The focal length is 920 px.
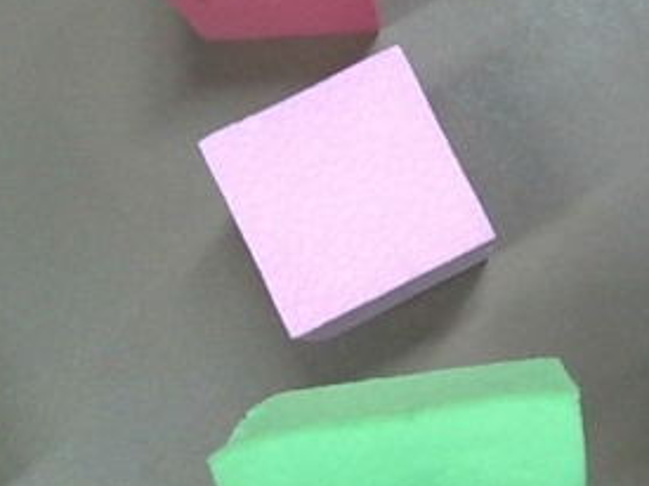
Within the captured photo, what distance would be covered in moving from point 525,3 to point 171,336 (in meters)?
0.163

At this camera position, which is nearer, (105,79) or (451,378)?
(451,378)

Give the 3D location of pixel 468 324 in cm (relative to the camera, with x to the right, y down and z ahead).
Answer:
(4.8, 2.7, 29.8)

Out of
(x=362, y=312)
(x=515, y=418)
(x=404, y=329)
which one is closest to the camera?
(x=515, y=418)

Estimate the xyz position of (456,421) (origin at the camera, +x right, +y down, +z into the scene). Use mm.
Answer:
(20, 27, 138)

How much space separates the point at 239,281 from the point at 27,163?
82 millimetres

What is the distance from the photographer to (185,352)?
310 millimetres

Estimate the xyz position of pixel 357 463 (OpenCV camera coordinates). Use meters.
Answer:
(0.005, 0.033, 0.139)

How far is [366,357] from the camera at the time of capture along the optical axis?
0.302 meters

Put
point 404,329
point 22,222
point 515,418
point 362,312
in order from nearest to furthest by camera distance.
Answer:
point 515,418 < point 362,312 < point 404,329 < point 22,222

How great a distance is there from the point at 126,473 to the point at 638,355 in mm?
170

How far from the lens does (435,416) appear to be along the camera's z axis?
13.8 centimetres

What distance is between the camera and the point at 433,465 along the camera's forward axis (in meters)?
0.138

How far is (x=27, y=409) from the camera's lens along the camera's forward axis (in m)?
0.316

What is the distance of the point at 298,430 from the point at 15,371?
0.200 metres

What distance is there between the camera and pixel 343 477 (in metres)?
0.140

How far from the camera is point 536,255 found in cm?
29.6

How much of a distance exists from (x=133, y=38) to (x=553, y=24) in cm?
14.3

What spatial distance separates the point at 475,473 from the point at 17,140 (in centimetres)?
23.5

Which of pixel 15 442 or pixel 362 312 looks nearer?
pixel 362 312

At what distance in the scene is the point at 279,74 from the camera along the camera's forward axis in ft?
1.035

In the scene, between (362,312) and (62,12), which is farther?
(62,12)

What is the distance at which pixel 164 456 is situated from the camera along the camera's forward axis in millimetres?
308
